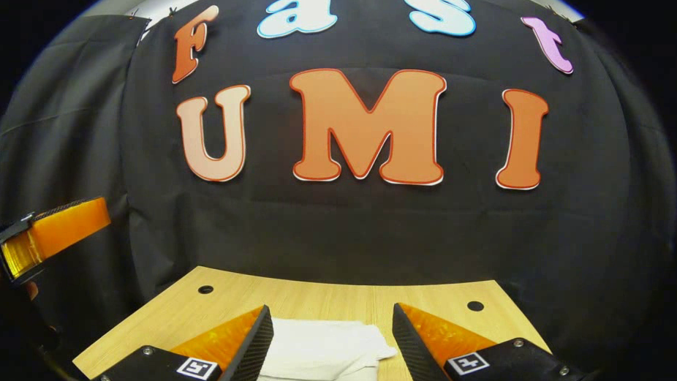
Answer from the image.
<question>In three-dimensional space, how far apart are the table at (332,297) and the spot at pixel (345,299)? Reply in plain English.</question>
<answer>The distance separating the table at (332,297) and the spot at pixel (345,299) is roughly 37 mm.</answer>
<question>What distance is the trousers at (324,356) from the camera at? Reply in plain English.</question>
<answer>Seen from the camera, the trousers at (324,356) lie at a depth of 346 mm.</answer>
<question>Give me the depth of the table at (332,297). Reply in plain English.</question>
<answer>The photo places the table at (332,297) at a depth of 582 mm.</answer>
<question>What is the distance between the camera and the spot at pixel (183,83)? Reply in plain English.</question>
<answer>The range from the camera to the spot at pixel (183,83) is 494 mm.</answer>
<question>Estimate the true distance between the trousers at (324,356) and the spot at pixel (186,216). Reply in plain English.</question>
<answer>The vector from the trousers at (324,356) to the spot at pixel (186,216) has a length of 612 mm.</answer>
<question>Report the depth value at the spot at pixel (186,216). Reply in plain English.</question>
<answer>The estimated depth of the spot at pixel (186,216) from the camera is 628 mm.</answer>
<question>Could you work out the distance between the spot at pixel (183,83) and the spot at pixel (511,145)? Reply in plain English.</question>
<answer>The distance separating the spot at pixel (183,83) and the spot at pixel (511,145) is roughly 896 mm.</answer>
